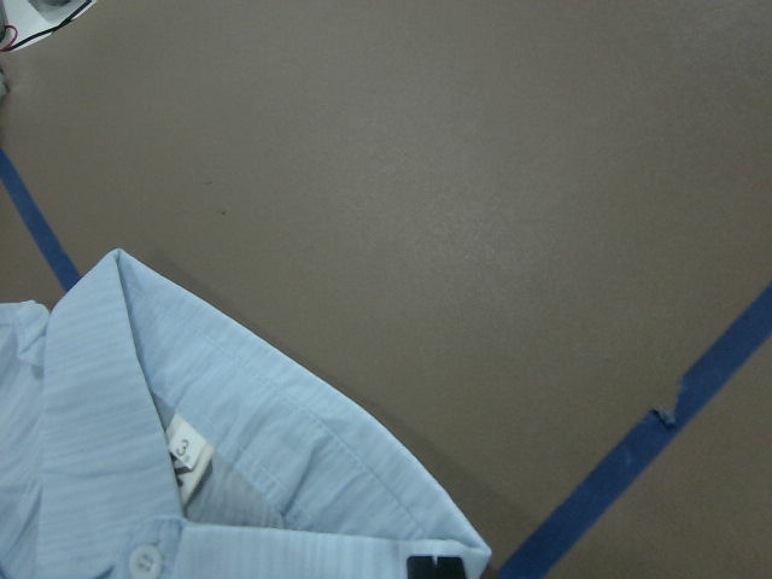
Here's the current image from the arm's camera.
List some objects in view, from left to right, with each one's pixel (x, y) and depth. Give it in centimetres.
blue tape: [50, 246], 27.9 cm
blue tape: [635, 452], 16.7 cm

